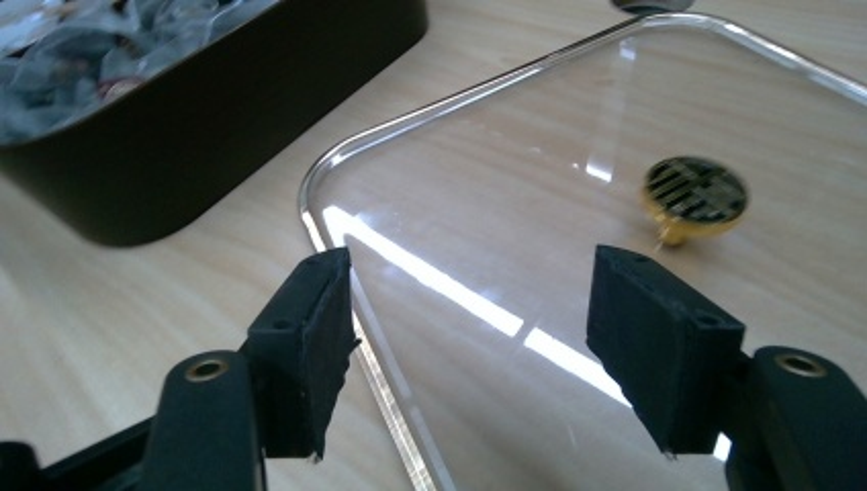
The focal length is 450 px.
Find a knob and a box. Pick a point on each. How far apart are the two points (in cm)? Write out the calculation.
Knob: at (698, 195), depth ≈ 14.8 cm
Box: at (207, 113), depth ≈ 19.5 cm
Difference across the image ≈ 19.3 cm
Depth difference = 19.5 - 14.8 = 4.7 cm
Distance = √(difference across the image² + depth difference²) = √(19.3² + 4.7²) = 19.9 cm
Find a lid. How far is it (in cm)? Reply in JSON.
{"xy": [573, 205], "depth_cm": 18.9}
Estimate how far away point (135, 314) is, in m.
0.186
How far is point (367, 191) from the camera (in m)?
0.210
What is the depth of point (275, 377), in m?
0.063
